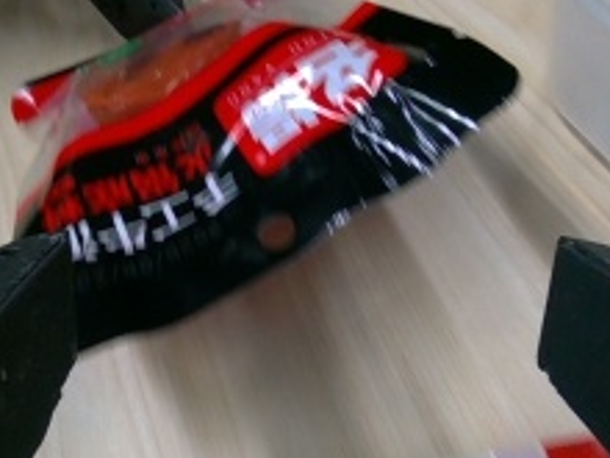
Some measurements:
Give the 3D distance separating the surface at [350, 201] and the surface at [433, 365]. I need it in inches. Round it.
2 in
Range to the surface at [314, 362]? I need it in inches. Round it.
6 in
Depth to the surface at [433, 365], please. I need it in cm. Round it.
15 cm
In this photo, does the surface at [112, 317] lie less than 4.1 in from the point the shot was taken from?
no
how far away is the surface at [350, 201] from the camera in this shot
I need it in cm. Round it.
14 cm
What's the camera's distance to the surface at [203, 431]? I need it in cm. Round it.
15 cm
